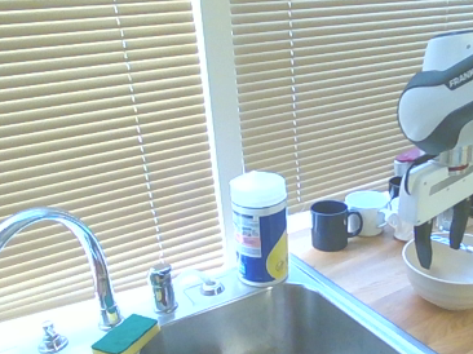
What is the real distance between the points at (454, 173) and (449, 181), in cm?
1.5
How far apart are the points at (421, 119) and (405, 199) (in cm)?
16.1
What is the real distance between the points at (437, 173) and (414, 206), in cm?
5.9
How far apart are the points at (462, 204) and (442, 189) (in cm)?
9.2
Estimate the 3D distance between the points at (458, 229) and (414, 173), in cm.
18.4
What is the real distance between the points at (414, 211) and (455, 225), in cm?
16.2
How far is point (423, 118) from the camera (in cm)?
58.9
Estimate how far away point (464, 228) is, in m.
0.841
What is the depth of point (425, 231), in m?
0.766
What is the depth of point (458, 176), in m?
0.772
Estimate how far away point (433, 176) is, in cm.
72.2
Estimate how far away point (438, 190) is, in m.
0.743
